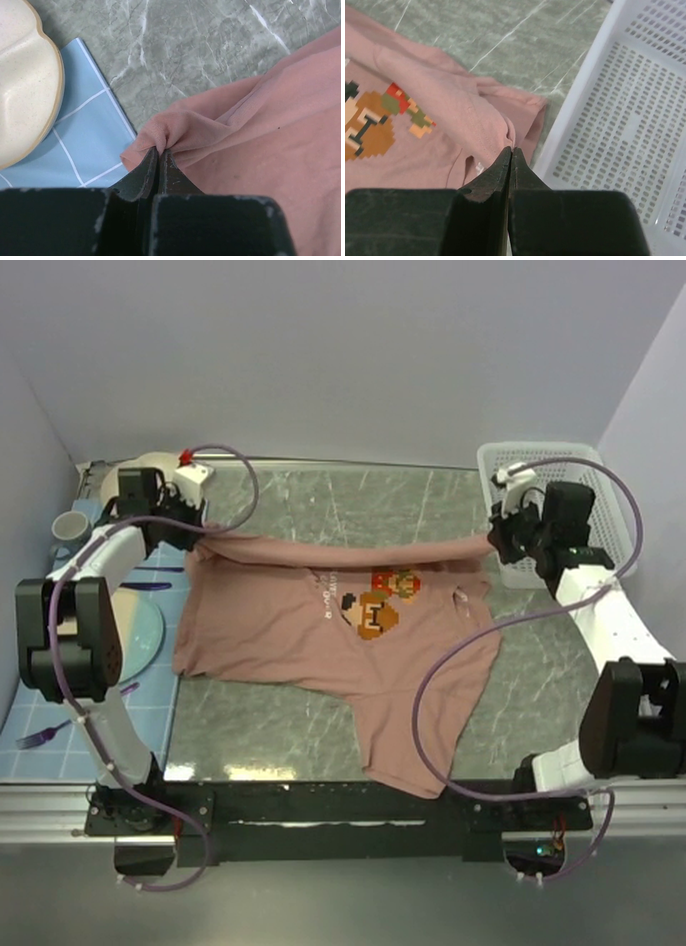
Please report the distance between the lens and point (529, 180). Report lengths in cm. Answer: It's 8.6 centimetres away.
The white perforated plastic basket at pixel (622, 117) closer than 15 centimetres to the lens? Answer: No
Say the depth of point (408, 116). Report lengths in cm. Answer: That's 30.9 centimetres.
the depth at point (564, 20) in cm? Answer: Around 36.0 centimetres.
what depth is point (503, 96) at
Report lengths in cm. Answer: Its depth is about 32.5 centimetres.
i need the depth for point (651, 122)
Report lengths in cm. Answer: Estimated at 34.3 centimetres.
